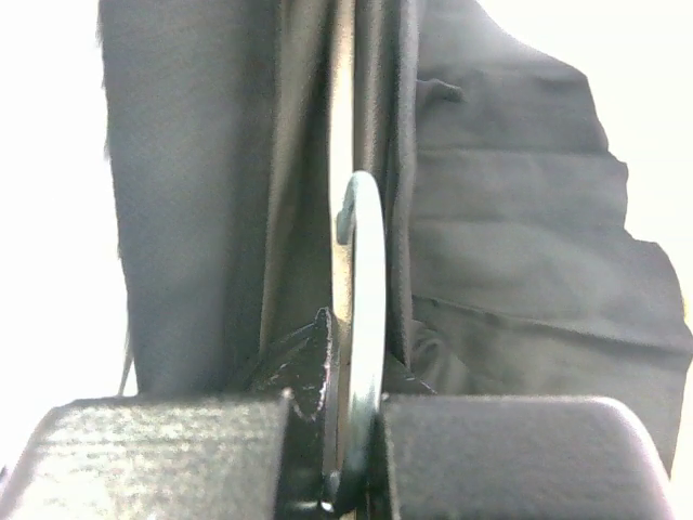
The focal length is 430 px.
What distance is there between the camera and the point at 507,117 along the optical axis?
0.323m

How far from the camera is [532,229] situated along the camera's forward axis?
0.999 feet

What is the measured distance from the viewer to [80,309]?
289mm

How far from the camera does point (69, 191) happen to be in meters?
0.294

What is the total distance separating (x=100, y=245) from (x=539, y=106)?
1.121 feet

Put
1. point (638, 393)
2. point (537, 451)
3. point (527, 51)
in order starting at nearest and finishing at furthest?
1. point (537, 451)
2. point (638, 393)
3. point (527, 51)

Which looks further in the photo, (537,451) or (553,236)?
(553,236)

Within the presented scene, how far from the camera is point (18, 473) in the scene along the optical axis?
0.100 feet

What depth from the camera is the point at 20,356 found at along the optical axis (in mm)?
282

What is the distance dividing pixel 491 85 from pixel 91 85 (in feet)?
0.969

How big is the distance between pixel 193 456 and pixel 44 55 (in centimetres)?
37.6

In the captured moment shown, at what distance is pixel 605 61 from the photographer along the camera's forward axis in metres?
0.339

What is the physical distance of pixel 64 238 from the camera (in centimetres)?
29.1

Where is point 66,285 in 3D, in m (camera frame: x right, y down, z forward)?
(-0.196, 0.014, 0.289)

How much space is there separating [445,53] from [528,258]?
0.168m

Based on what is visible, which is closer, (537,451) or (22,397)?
(537,451)

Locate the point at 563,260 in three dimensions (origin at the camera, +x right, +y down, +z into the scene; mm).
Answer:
(151, -3, 300)
